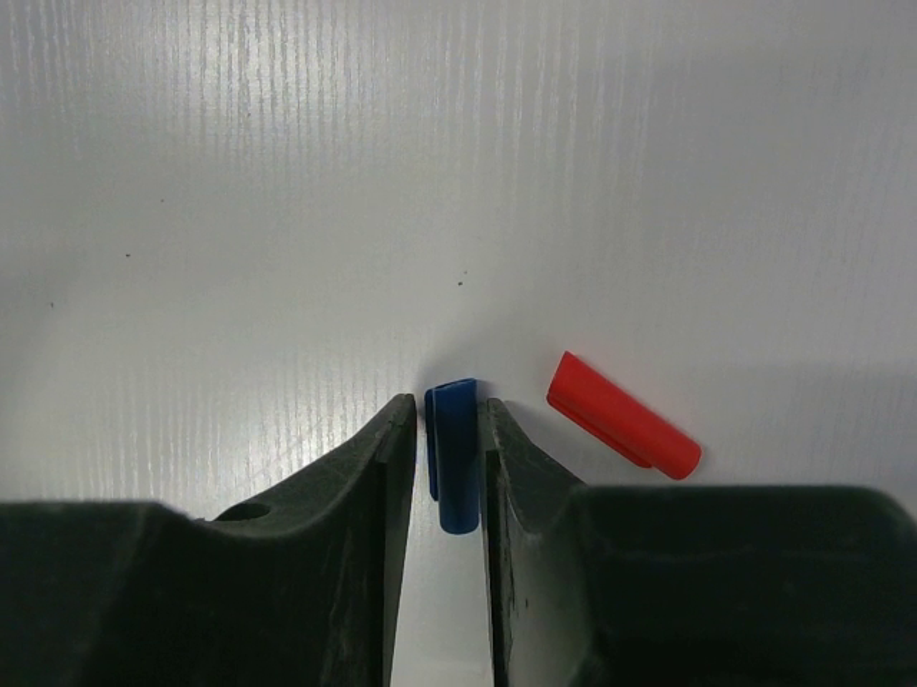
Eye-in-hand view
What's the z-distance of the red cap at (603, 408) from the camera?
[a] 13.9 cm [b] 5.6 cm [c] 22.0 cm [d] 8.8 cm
[a] 13.9 cm

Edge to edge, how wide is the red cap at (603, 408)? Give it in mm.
13 mm

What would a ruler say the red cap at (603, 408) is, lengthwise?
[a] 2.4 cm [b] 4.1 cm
[b] 4.1 cm

